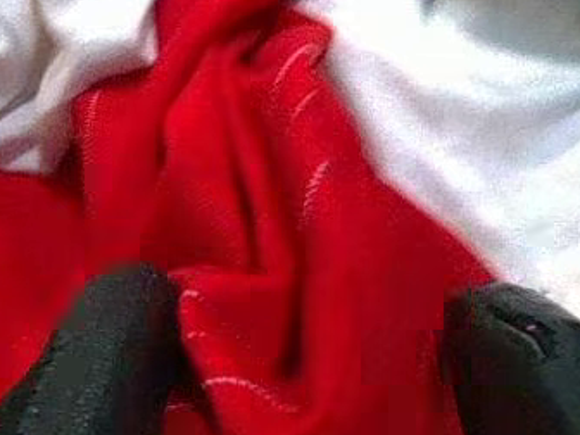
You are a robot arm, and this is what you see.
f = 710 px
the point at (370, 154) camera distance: 0.131 metres.
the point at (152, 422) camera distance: 0.077 metres.
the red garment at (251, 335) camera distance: 0.094 metres.
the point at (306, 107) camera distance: 0.127 metres.
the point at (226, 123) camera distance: 0.130 metres.
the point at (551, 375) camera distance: 0.073 metres.
